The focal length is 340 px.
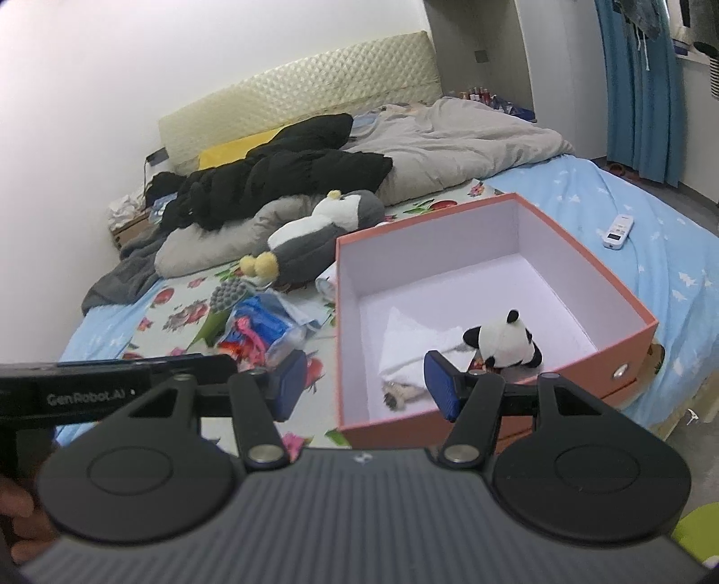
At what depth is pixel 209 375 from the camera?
156 millimetres

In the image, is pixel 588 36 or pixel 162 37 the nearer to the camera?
pixel 588 36

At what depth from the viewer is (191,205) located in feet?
2.788

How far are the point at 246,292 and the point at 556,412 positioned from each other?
622mm

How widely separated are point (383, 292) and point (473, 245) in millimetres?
173

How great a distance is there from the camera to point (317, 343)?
0.513 metres

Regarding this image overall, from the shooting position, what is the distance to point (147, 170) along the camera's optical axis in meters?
1.867

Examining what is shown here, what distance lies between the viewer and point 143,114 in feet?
5.543

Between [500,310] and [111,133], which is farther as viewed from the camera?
[111,133]

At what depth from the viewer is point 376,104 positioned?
6.117 feet

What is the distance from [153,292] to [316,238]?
1.891ft

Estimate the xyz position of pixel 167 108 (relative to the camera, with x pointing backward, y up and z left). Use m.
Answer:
(-1.725, 1.137, 1.308)

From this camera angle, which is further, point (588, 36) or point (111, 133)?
point (111, 133)

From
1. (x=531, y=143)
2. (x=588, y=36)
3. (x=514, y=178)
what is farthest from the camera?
(x=588, y=36)

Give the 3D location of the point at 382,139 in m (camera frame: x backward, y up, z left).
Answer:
(-1.082, 0.481, -0.062)

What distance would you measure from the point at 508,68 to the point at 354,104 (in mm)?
1022

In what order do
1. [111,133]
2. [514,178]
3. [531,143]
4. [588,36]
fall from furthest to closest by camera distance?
[111,133], [588,36], [531,143], [514,178]

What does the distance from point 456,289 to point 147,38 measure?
8.014 feet

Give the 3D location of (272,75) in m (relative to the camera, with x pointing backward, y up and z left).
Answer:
(-1.722, 1.252, 0.562)

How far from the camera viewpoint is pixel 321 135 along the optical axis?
1013 mm

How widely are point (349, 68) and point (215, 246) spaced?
1525mm

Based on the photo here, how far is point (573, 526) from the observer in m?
0.035

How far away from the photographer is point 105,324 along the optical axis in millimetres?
765
